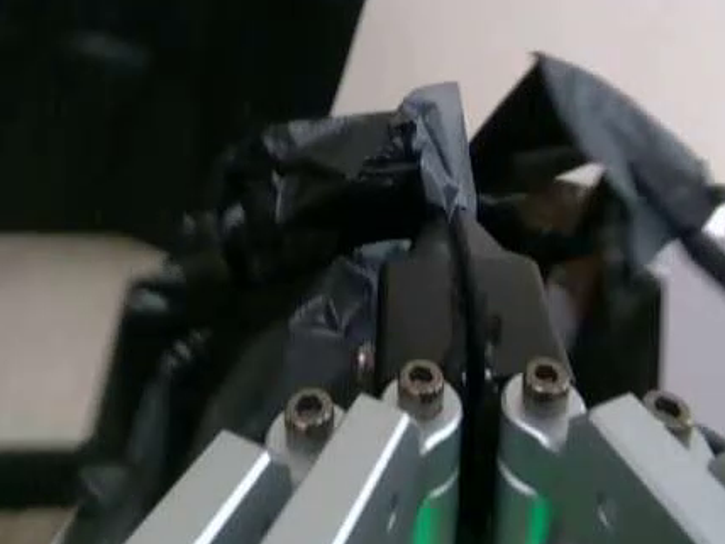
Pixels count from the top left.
Input: Are the camera and pixel [371, 80] less than 28 cm apart?
Output: No
Input: Estimate the distance from the camera to pixel [630, 153]. [centimetres] Roughly is fine.
Output: 21 cm from the camera.
Input: What distance separates pixel [65, 14] from the camera, in centimetres? Roughly is fine.
Output: Around 33 cm.
